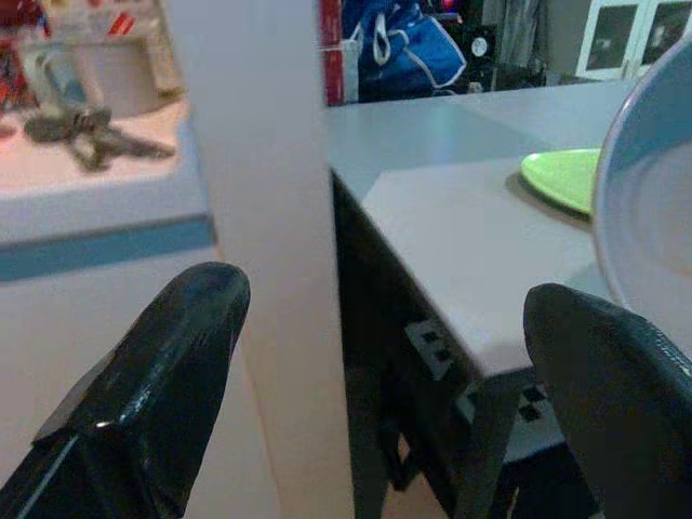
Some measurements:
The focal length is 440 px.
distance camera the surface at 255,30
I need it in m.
0.252 meters
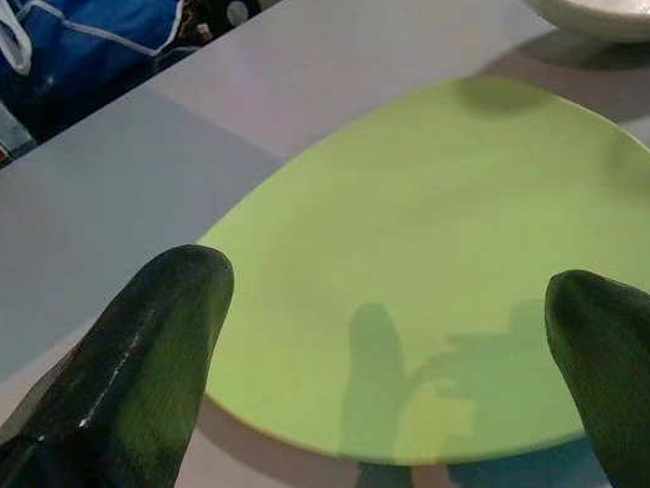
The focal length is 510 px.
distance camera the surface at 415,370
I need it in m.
0.177 meters
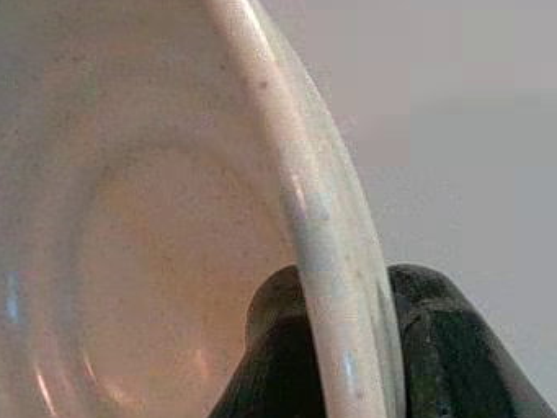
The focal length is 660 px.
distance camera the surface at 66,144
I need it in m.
0.133 meters
